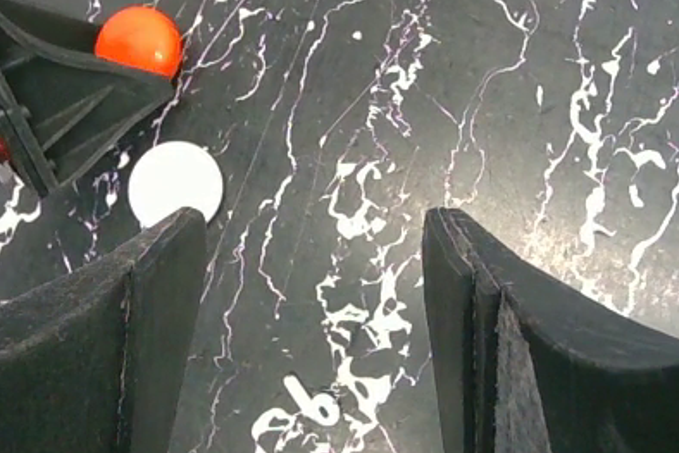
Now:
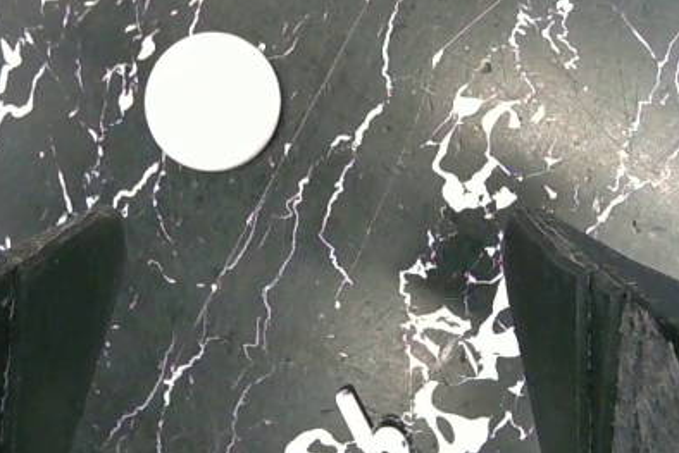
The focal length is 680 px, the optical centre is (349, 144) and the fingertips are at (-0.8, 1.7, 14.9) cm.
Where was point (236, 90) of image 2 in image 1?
[191, 179]
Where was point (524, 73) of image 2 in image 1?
[379, 142]
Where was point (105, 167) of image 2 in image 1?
[100, 248]
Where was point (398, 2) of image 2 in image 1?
[293, 108]
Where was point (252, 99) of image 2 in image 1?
[202, 183]
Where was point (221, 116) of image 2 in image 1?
[183, 197]
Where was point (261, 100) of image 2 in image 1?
[209, 184]
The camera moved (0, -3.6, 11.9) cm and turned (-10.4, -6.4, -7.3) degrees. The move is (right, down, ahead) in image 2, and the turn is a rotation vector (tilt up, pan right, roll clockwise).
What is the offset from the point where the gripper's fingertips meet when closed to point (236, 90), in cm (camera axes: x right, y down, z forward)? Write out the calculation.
Same point in image 1: (191, 179)
Lens distortion: small
Without the rotation = (191, 179) rotated by (10.4, 6.4, 7.3) degrees = (273, 40)
Parallax in y = 40 − 90 = -50 px
Pixels from centre = 40 − 144 = -104 px
Depth = (focal length × move down − pixels from centre × move ahead) ÷ parallax = (680 × (-3.6) − (-104) × 11.9) ÷ (-50) = (-2448 − (-1237.6)) ÷ (-50) = -1210.4 ÷ (-50) = 24.2 cm
Right of the camera = (x − centre x) × depth ÷ focal length = (236 − 349) × 24.2 ÷ 680 = -4.0 cm
Down from the camera = (y − centre y) × depth ÷ focal length = (90 − 144) × 24.2 ÷ 680 = -1.9 cm
From the fingertips = (right, down, depth) − fingertips = (-4.0, -1.9, 24.2) − (-0.8, 1.7, 14.9) = (-3.2, -3.6, 9.3) cm
Between the fingers? no
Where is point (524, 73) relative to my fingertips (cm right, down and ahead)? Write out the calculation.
Same point in image 1: (379, 142)
Lens distortion: small
Without the rotation = (379, 142) rotated by (10.4, 6.4, 7.3) degrees = (465, 26)
Parallax in x = 465 − 524 = -59 px
Pixels from centre = 465 − 349 = 116 px
Depth = (focal length × move right − pixels from centre × move ahead) ÷ parallax = (680 × 0 − 116 × 11.9) ÷ (-59) = (0 − 1380.4) ÷ (-59) = -1380.4 ÷ (-59) = 23.4 cm
Right of the camera = (x − centre x) × depth ÷ focal length = (524 − 349) × 23.4 ÷ 680 = 6.0 cm
Down from the camera = (y − centre y) × depth ÷ focal length = (73 − 144) × 23.4 ÷ 680 = -2.4 cm
From the fingertips = (right, down, depth) − fingertips = (6.0, -2.4, 23.4) − (-0.8, 1.7, 14.9) = (6.8, -4.1, 8.5) cm
Between the fingers? no
